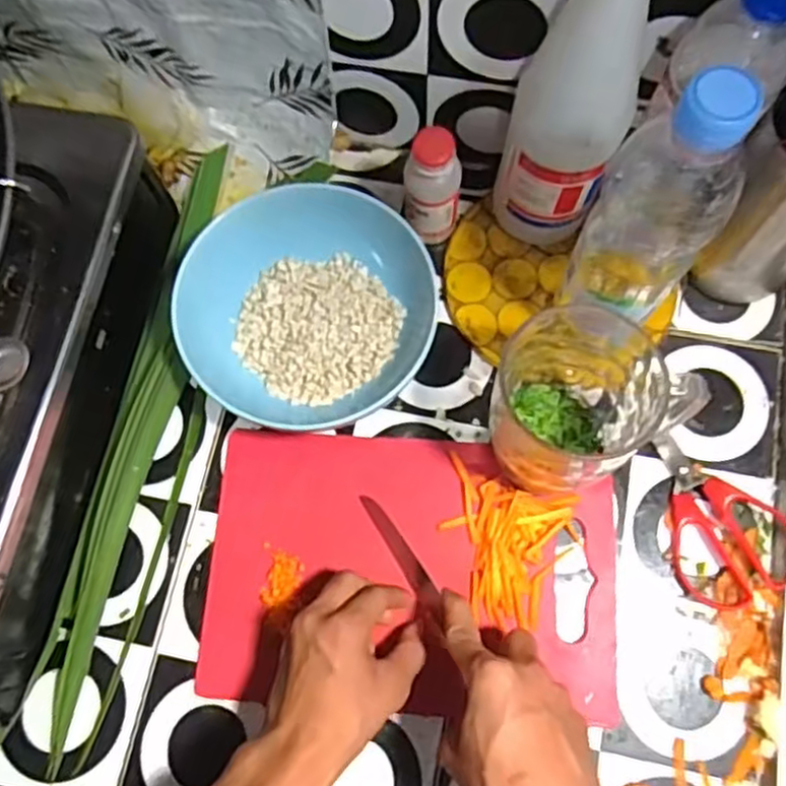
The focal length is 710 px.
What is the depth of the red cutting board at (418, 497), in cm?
48.5
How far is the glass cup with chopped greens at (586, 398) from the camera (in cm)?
45.1
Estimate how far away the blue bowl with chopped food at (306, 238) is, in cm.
49.6
